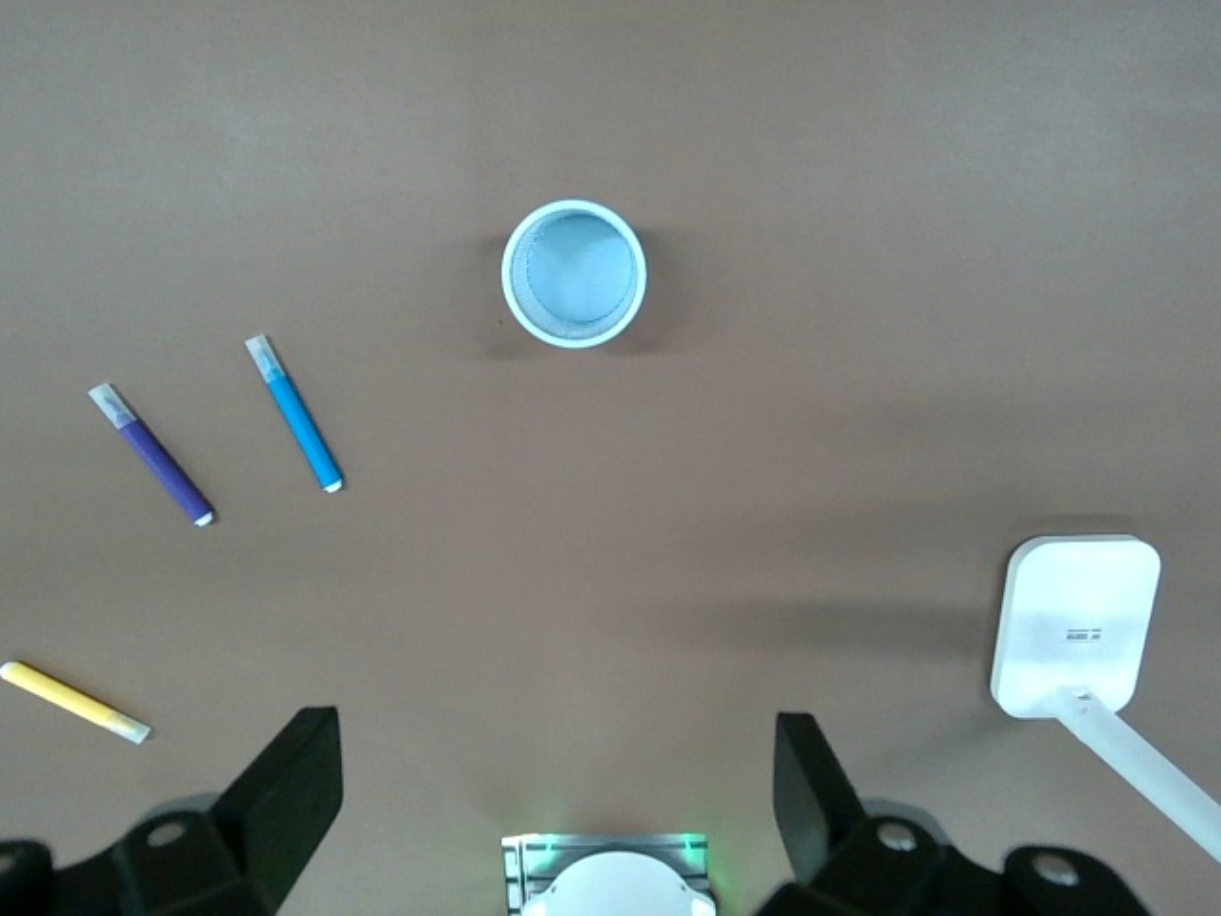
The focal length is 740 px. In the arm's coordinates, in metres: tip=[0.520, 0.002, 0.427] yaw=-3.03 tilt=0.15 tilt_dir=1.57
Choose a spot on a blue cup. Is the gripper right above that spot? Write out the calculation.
Blue cup: at (512, 273)
Spot straight below the gripper: (604, 394)
Gap right in the picture ≈ -0.055 m
Gap up in the picture ≈ 0.094 m
Picture right, in the arm's axes = (cos(yaw), sin(yaw)) = (cos(-3.03), sin(-3.03)) = (-0.994, -0.111)
Picture up, in the arm's axes = (-sin(yaw), cos(yaw)) = (0.111, -0.994)
Move = gap right × picture right + gap up × picture up = -0.055 × (-0.994, -0.111) + 0.094 × (0.111, -0.994) = (0.065, -0.087) m
New position = tip + move = (0.520, 0.002) + (0.065, -0.087) = (0.585, -0.085) m
Length of the move = √(0.065² + (-0.087)²) = 0.109 m
Lined up (within 0.02 m)? 0.109 ≥ 0.02, so no
